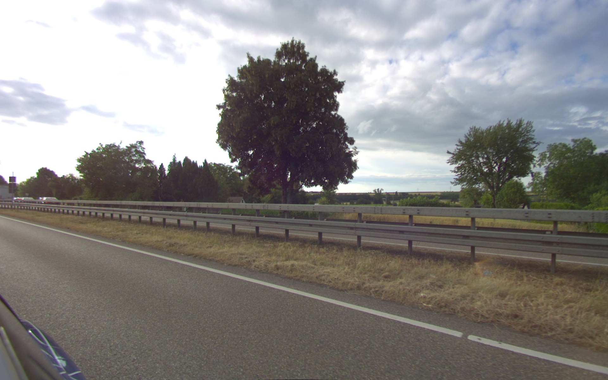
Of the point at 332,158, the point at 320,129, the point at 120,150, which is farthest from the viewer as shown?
the point at 120,150

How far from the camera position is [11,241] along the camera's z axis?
10.6 metres

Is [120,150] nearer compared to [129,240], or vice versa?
[129,240]

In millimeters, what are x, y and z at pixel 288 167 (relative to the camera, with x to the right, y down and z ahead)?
(-860, -1684, 25192)

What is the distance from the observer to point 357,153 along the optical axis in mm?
25406

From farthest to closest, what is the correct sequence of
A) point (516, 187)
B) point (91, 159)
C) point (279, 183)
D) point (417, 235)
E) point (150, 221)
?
1. point (91, 159)
2. point (516, 187)
3. point (279, 183)
4. point (150, 221)
5. point (417, 235)

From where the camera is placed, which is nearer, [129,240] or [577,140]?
[129,240]

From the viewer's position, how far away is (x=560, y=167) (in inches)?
2126

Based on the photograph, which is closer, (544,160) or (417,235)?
(417,235)

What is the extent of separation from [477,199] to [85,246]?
86.7m

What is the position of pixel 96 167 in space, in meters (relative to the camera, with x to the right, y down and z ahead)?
(-34.38, -3.63, 53.46)

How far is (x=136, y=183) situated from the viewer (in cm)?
4878

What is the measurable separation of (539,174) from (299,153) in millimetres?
60900

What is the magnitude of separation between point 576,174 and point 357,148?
4595 centimetres

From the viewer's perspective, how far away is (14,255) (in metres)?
8.01

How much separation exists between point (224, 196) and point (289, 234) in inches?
2369

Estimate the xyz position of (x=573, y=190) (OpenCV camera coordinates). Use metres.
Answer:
(44.04, 0.24, 50.76)

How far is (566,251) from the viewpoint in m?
5.26

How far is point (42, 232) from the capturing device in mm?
13194

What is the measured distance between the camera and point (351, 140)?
26.3m

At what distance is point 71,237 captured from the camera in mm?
11497

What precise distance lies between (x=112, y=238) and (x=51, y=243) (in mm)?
1660

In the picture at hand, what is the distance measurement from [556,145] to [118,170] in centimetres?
7204
